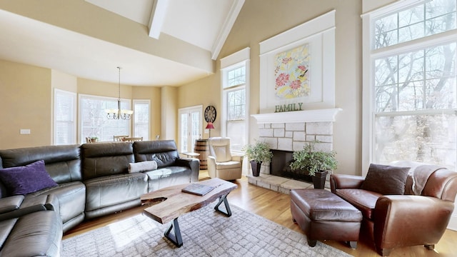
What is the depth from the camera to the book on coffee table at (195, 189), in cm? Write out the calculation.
Edges: (181, 191), (214, 187)
Actual size across the line of sight ≈ 38.6 cm
Apparent size = √((214 − 181)² + (191 − 187)²) = 33 px
Focal length ≈ 180 px
Distance = focal length × actual size ÷ apparent size = 180 × 38.6 ÷ 33 = 210.5 cm
